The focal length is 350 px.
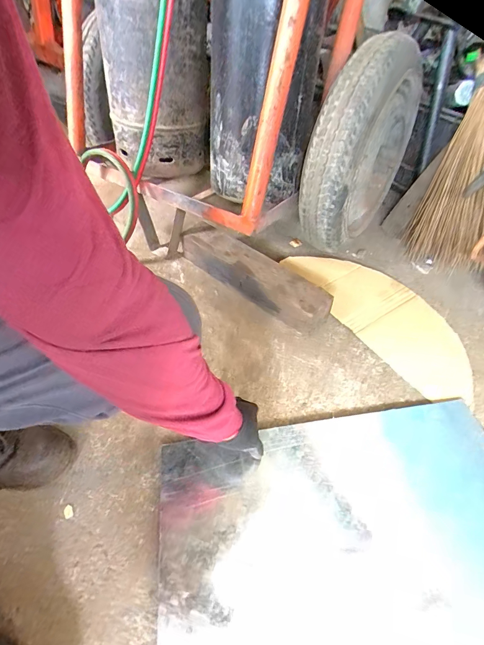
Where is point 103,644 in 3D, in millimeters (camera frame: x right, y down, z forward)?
(-186, 434, 465)

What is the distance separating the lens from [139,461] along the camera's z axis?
0.619 meters

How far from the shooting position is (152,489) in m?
0.585

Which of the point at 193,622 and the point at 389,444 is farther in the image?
the point at 389,444

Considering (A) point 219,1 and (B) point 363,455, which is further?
(A) point 219,1

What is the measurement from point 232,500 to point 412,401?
406 mm

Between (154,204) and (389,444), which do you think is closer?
(389,444)

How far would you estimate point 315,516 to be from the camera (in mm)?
579

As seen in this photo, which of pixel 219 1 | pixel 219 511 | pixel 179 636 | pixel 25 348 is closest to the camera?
pixel 25 348

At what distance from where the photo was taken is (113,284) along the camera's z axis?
0.256 meters

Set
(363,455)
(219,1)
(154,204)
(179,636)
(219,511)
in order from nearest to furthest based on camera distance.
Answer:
(179,636) < (219,511) < (363,455) < (219,1) < (154,204)

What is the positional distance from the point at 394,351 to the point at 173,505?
0.563m

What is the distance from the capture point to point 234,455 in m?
0.608

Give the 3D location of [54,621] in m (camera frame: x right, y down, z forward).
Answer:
(-0.261, 0.418, 0.482)

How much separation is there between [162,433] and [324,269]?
58.2 cm

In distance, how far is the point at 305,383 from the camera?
728mm

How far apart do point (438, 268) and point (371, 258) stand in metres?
0.190

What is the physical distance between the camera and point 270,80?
701 millimetres

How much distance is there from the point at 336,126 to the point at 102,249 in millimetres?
594

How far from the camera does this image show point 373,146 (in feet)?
2.413

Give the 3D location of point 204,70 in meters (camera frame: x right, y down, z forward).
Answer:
(-0.095, -0.640, 0.876)

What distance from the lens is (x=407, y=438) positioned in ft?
2.133

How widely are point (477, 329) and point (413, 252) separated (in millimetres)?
271
